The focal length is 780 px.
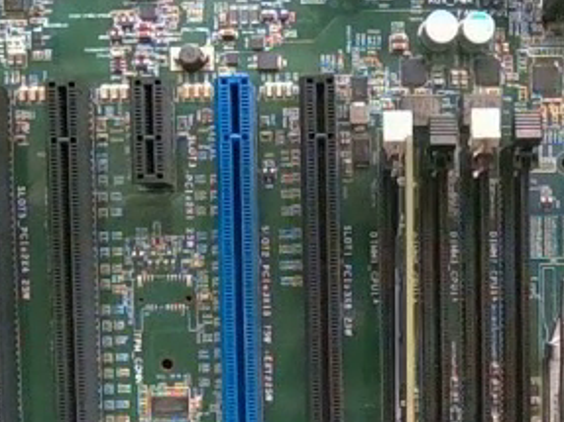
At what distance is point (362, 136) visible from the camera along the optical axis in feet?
0.65

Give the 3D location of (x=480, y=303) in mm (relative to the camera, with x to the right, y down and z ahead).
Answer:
(51, 24, 193)

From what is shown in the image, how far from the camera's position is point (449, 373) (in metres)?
0.19

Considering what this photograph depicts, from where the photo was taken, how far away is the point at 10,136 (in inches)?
8.04

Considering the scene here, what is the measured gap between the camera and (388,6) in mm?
202

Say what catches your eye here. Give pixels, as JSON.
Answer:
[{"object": "ram", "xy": [413, 368]}]

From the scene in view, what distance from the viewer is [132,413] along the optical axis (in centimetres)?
19.9

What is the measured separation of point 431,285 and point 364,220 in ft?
0.08

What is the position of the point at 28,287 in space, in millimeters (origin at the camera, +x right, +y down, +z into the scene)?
(-64, 20, 202)

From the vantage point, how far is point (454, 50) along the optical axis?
0.655 ft

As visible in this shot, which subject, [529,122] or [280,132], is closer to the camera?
[529,122]

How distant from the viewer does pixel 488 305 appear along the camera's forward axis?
193 millimetres

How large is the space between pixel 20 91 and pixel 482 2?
119 millimetres

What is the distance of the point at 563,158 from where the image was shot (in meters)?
0.20

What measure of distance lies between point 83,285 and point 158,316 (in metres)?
0.02

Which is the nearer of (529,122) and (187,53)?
(529,122)

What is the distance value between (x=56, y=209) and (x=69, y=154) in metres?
0.01
